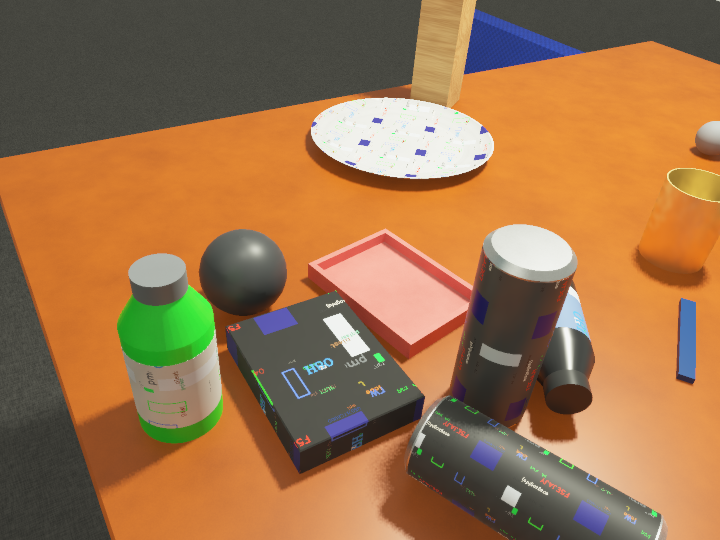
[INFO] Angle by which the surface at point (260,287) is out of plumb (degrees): 14
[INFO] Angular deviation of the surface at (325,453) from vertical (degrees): 0
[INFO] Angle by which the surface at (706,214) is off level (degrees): 90
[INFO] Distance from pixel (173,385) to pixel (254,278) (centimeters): 11.1
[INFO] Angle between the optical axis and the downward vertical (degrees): 52
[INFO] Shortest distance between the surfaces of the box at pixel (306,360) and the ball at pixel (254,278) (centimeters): 0.8
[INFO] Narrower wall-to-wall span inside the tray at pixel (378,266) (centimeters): 8.0
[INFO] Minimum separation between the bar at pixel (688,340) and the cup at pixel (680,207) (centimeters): 4.5
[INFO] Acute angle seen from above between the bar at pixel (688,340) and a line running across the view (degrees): 66
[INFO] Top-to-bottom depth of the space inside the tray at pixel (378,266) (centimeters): 1.0
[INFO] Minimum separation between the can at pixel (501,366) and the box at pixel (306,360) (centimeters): 2.3
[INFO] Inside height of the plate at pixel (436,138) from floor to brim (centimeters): 1.2
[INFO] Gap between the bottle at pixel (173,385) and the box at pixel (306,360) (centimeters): 2.0
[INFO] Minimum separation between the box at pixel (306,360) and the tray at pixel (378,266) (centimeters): 1.1
